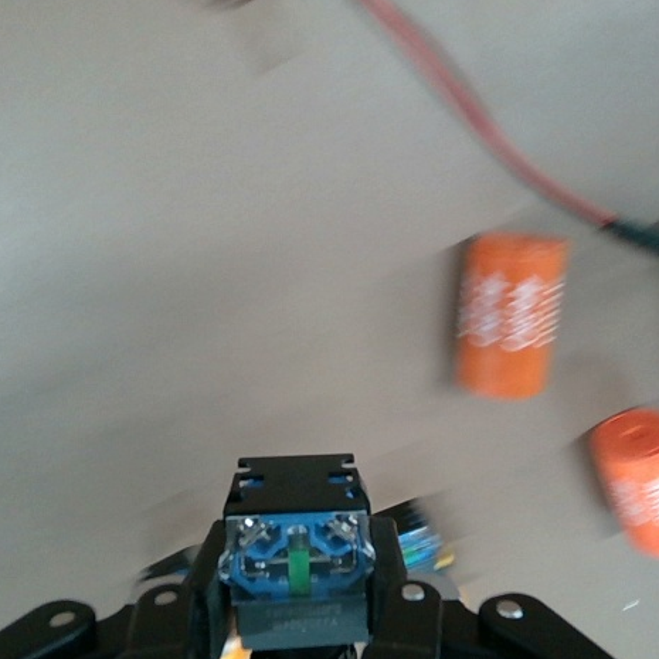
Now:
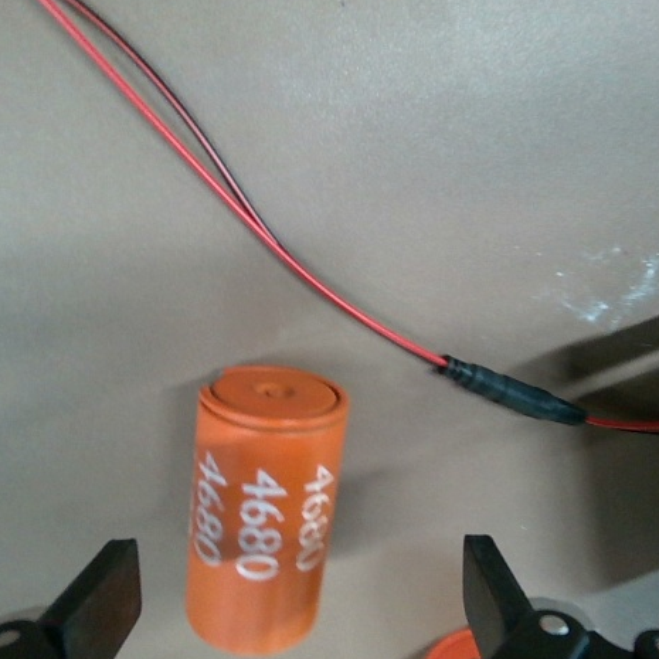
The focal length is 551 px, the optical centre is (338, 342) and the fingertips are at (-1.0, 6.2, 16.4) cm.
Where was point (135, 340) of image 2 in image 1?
[423, 221]
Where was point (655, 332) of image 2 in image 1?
out of view
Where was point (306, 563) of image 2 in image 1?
[538, 343]
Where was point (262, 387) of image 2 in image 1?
[509, 239]
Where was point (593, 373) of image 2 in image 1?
out of view
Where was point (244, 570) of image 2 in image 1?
[503, 346]
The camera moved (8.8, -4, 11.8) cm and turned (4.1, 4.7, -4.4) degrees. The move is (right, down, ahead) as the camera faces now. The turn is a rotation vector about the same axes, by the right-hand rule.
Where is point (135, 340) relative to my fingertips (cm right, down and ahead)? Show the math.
In image 1: (423, 221)
Lens distortion: small
Without the rotation = (423, 221) rotated by (-4.1, -4.7, 4.4) degrees = (384, 268)
Parallax in x = 384 − 135 = 249 px
Pixels from centre = 384 − 338 = 46 px
Depth = (focal length × move right − pixels from centre × move ahead) / parallax = (551 × 8.8 − 46 × 11.8) / 249 = (4848.8 − 542.8) / 249 = 4306 / 249 = 17.3 cm
Right of the camera = (x − centre x) × depth / focal length = (135 − 338) × 17.3 / 551 = -6.4 cm
Down from the camera = (y − centre y) × depth / focal length = (340 − 342) × 17.3 / 551 = -0.1 cm
From the fingertips = (right, down, depth) − fingertips = (-6.4, -0.1, 17.3) − (-1.0, 6.2, 16.4) = (-5.4, -6.3, 0.9) cm
Between the fingers? no
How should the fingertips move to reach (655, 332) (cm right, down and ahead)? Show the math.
In image 1: out of view, so can't triangulate
Depth ≈ 20.4 cm
Right of the camera = (x − centre x) × depth / focal length = (655 − 338) × 20.4 / 551 = 11.7 cm
Down from the camera = (y − centre y) × depth / focal length = (332 − 342) × 20.4 / 551 = -0.4 cm
From the fingertips = (right, down, depth) − fingertips = (11.7, -0.4, 20.4) − (-1.0, 6.2, 16.4) = (12.7, -6.6, 4.0) cm
Between the fingers? no
